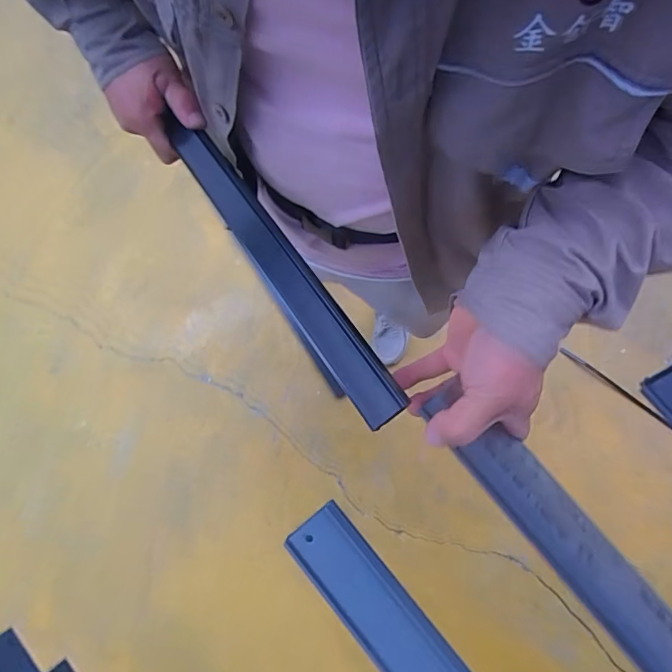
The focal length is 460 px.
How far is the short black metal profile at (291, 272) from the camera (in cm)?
39.4
